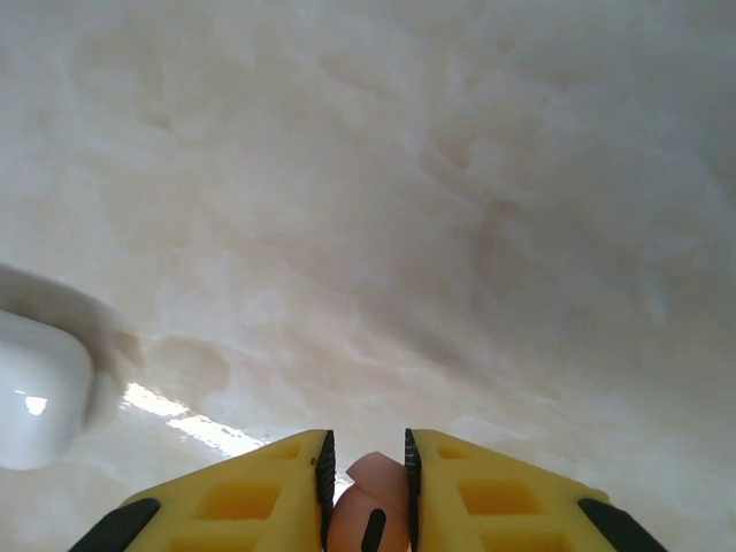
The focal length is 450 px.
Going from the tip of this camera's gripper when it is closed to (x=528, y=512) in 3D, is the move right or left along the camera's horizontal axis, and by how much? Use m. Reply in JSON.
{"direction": "right", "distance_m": 0.023}

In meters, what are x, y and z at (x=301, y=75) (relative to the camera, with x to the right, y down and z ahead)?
(-0.019, -0.058, 0.127)

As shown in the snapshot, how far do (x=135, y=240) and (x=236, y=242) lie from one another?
0.106 ft

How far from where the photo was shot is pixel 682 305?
0.12 metres

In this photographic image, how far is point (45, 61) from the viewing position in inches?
5.25

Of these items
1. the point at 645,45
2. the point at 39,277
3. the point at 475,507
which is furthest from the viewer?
the point at 39,277

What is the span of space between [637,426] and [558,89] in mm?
98

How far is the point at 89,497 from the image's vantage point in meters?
0.15

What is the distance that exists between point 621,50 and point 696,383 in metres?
0.09

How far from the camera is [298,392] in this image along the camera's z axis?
0.14 m

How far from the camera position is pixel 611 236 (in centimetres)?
12.4

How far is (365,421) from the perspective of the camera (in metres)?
0.14

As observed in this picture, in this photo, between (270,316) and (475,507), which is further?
(270,316)

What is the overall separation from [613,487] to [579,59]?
0.12 m

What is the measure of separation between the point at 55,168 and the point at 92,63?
0.109 ft

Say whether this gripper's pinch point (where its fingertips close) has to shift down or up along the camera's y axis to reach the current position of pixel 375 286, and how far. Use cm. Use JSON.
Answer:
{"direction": "up", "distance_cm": 3.4}

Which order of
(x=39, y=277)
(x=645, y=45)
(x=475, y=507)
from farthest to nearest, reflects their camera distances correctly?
(x=39, y=277) → (x=645, y=45) → (x=475, y=507)

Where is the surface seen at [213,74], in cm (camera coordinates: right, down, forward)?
(-4.5, -5.9, 12.9)

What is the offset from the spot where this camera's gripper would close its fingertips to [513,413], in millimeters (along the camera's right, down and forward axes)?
(42, 4, 39)

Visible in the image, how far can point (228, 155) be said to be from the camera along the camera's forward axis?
132mm

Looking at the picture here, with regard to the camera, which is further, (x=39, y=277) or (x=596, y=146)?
(x=39, y=277)

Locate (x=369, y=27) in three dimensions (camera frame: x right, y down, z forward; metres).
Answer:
(0.000, -0.070, 0.123)

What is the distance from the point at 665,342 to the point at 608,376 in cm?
1.8

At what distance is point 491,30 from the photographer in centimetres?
12.0

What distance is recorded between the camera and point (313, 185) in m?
0.13

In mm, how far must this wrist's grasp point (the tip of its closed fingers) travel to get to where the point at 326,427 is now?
49
